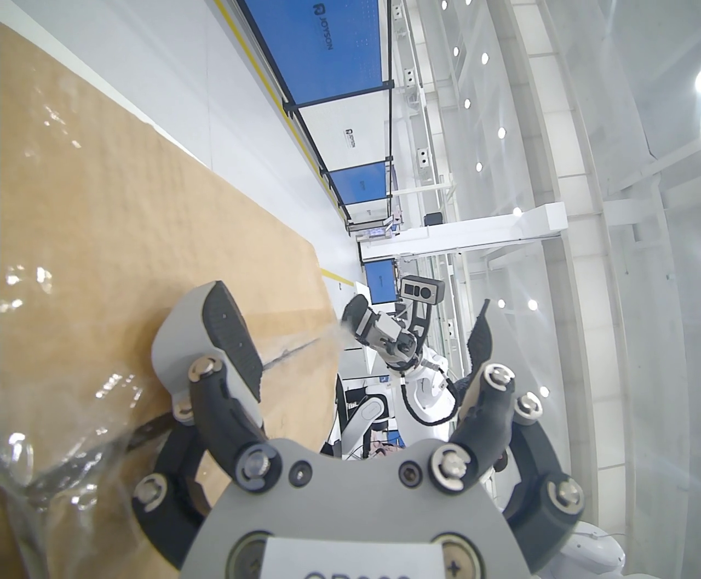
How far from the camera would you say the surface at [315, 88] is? 252.1cm
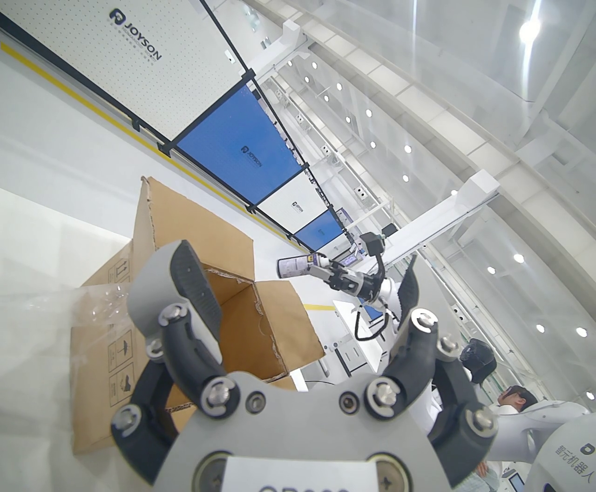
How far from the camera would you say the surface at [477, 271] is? 870.6cm
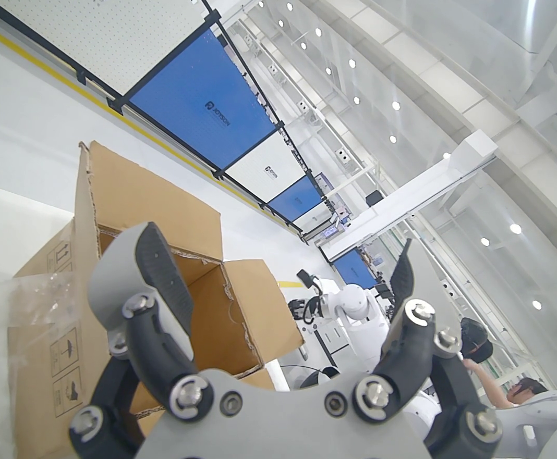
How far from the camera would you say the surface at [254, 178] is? 390.5cm
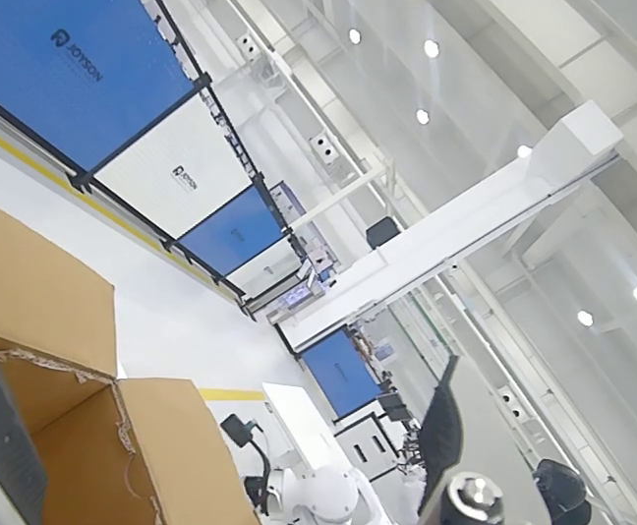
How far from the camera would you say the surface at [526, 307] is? 1011.4cm
